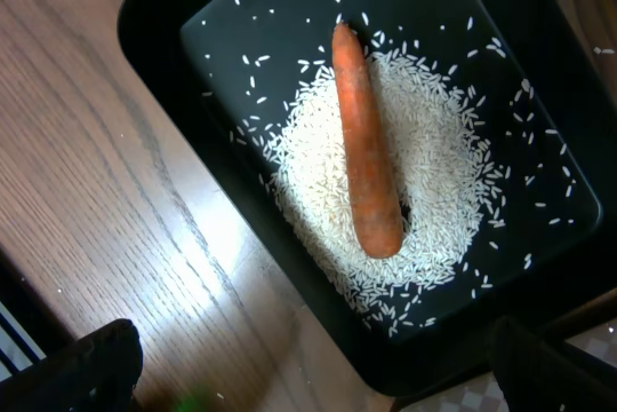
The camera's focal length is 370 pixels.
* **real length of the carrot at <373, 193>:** 13 centimetres.
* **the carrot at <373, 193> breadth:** 2 centimetres.
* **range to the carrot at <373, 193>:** 21 centimetres.
